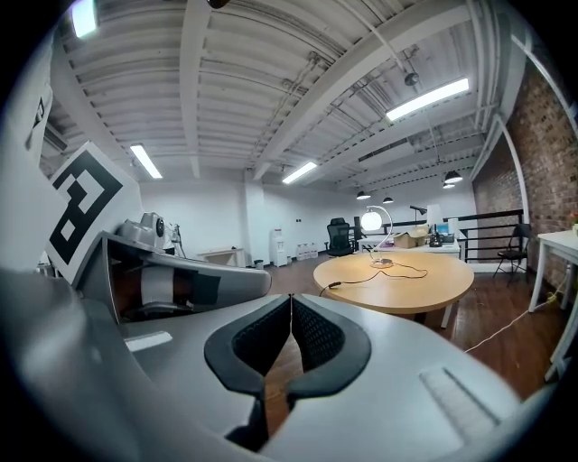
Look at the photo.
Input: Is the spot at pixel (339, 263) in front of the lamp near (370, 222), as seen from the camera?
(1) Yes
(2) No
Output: (2) No
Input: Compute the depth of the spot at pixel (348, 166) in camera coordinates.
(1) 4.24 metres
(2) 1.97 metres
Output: (1) 4.24 metres
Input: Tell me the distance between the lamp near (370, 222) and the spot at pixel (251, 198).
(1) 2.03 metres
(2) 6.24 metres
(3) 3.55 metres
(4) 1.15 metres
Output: (3) 3.55 metres
